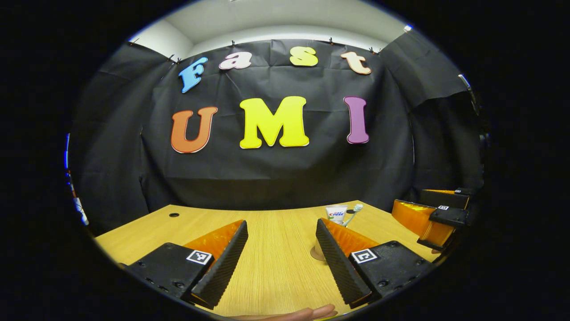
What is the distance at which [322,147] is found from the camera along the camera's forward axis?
566 mm

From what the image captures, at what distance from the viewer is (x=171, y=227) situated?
336 millimetres

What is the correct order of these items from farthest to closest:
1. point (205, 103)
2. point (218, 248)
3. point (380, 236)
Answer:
1. point (205, 103)
2. point (380, 236)
3. point (218, 248)

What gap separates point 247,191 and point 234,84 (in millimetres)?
521

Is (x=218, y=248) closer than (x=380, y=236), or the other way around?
(x=218, y=248)

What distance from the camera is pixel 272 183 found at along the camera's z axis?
1.882 feet

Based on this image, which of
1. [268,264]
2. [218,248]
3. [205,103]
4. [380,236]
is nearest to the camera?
[218,248]

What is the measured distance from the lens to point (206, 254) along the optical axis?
0.06 metres

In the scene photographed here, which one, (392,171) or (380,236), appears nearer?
(380,236)

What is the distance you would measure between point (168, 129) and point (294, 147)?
58.8 centimetres

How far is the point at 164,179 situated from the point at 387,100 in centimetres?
122.5

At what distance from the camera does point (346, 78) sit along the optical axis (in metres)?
0.53

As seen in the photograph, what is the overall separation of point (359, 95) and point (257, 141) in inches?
21.77

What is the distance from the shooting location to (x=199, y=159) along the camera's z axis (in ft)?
1.70

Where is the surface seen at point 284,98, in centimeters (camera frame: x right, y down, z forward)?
(0.7, -30.3, 52.5)

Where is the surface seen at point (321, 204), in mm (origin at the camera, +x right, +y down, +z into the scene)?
(178, 211, 615)

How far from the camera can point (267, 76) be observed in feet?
1.66

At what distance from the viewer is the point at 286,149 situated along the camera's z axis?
0.55m

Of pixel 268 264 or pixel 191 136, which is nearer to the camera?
pixel 268 264

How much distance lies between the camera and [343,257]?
0.220 ft

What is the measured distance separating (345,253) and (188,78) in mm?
854

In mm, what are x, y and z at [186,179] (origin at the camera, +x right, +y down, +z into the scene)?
(-423, 75, 521)

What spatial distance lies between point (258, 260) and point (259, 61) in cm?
84.4
